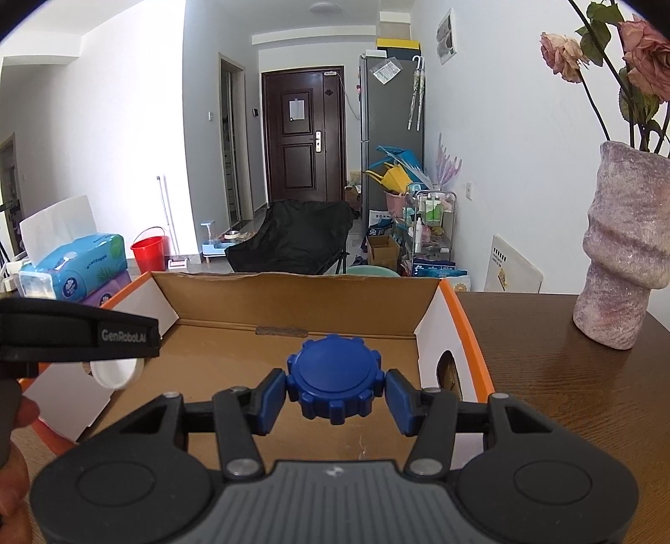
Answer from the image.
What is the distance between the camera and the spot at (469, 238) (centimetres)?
Roughly 153.5 cm.
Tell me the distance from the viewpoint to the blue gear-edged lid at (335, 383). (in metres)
Roughly 0.139 m.
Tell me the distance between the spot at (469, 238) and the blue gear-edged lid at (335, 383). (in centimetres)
Roughly 161.0 cm.
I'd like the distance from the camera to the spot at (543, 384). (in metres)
Roughly 0.244 m.
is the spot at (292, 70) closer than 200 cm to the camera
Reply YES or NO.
NO.
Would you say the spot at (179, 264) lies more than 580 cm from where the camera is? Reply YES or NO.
NO.
